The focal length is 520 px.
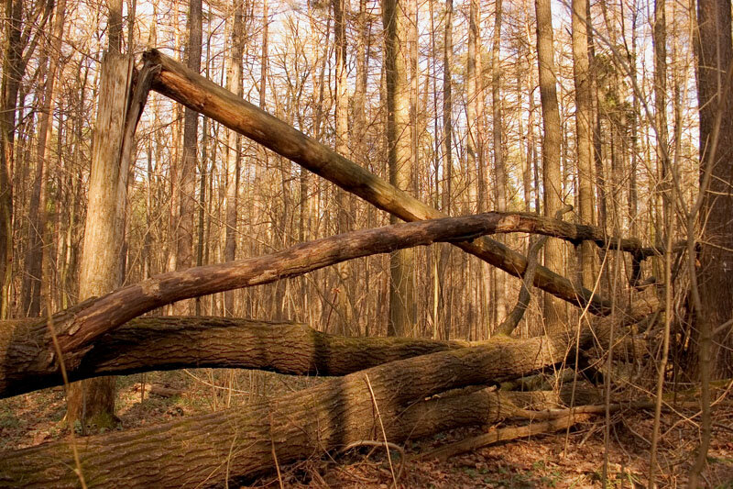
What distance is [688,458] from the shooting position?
10.9ft

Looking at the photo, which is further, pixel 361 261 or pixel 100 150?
pixel 361 261

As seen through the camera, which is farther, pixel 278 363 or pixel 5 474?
pixel 278 363

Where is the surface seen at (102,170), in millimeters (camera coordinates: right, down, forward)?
(-2444, -686, 4766)

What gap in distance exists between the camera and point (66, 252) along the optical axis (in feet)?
44.2

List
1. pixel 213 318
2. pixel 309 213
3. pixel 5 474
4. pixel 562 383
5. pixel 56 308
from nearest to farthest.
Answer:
pixel 5 474 < pixel 213 318 < pixel 562 383 < pixel 56 308 < pixel 309 213

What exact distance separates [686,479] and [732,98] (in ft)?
14.8

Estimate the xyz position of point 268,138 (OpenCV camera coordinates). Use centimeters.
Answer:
(-96, -104, 507)

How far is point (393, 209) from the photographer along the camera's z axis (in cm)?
582

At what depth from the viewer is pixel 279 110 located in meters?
9.88

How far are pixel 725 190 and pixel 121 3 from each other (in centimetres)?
883

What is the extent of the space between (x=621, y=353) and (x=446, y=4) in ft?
45.3

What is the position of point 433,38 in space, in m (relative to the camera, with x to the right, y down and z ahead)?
(2.26, -6.89, 17.30)

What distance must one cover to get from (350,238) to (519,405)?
2597 mm

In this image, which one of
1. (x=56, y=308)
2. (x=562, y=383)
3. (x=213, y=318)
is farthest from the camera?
(x=56, y=308)

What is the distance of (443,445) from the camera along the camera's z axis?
5129mm

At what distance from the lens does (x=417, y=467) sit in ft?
14.4

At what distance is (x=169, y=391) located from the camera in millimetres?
8352

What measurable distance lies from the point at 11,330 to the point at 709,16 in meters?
7.68

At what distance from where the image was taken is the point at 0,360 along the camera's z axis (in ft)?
11.7

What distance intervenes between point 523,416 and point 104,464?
12.2 feet

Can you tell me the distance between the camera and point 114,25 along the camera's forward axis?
7.71 metres

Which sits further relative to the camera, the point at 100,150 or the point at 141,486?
the point at 100,150
